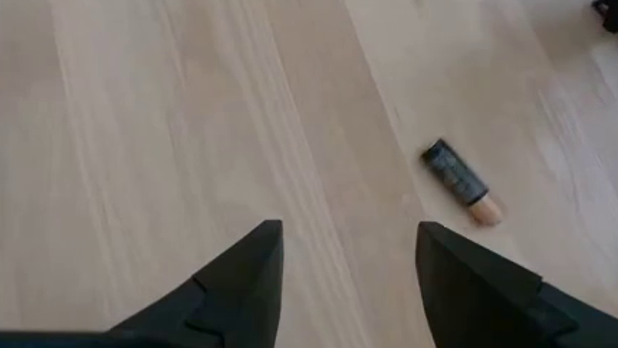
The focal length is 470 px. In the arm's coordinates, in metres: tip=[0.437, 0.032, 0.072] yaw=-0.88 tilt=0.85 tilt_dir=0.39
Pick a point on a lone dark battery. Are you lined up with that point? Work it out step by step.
Lone dark battery: at (459, 181)
Going straight down, the gripper lands at: (270, 287)
Gap right in the picture ≈ 0.092 m
Gap up in the picture ≈ 0.055 m
Picture right, in the arm's axes = (cos(yaw), sin(yaw)) = (cos(-0.88), sin(-0.88)) = (0.637, -0.771)
Picture up, in the arm's axes = (-sin(yaw), cos(yaw)) = (0.771, 0.637)
Move = gap right · picture right + gap up · picture up = 0.092 · (0.637, -0.771) + 0.055 · (0.771, 0.637) = (0.101, -0.036) m
Goal = tip + move = (0.437, 0.032) + (0.101, -0.036) = (0.538, -0.004) m
Distance to move = √(0.101² + (-0.036)²) = 0.107 m
Lined up (within 0.02 m)? 0.107 ≥ 0.02, so no
